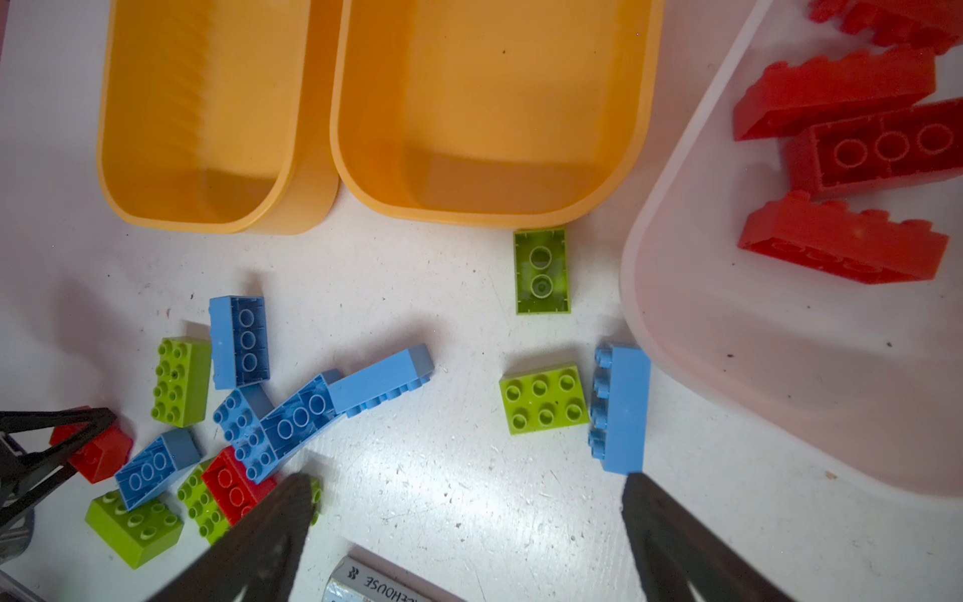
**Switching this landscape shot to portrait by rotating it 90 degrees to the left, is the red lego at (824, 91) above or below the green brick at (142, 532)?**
Above

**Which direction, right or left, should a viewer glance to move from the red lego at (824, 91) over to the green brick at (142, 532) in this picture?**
Left

